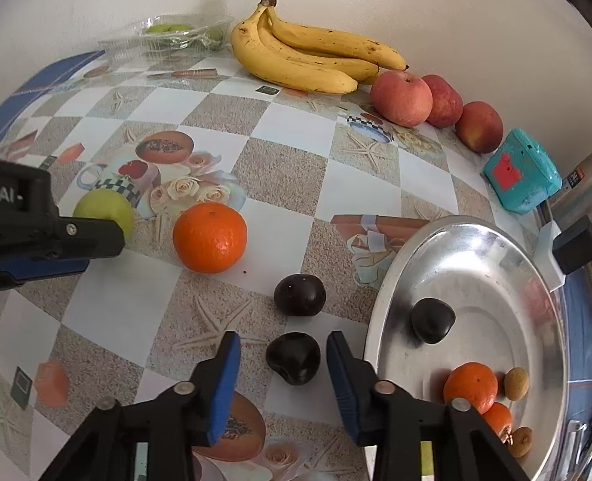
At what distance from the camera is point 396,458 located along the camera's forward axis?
4.1 centimetres

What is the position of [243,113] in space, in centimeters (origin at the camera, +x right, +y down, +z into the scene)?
(-4.7, -12.0, 22.3)

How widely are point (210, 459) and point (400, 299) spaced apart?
0.14 m

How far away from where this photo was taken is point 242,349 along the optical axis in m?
0.13

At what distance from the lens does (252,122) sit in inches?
8.57

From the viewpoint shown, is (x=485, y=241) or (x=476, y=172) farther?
(x=476, y=172)

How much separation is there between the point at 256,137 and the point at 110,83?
0.24 meters

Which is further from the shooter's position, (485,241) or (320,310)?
(485,241)

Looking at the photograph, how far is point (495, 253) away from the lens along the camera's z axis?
0.18 m

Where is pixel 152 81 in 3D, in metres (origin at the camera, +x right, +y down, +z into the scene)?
(-0.168, -0.202, 0.245)

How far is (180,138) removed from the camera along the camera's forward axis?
0.20 meters

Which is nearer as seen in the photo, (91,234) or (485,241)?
(91,234)

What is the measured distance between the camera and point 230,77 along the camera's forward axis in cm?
26.6

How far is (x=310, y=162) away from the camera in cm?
20.3

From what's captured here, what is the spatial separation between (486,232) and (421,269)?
76 mm

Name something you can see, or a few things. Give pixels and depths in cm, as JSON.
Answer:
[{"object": "dark fruit", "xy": [294, 358], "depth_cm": 11.3}, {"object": "tray", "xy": [492, 251], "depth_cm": 17.8}]

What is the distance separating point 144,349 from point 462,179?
0.33m

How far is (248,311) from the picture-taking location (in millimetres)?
139
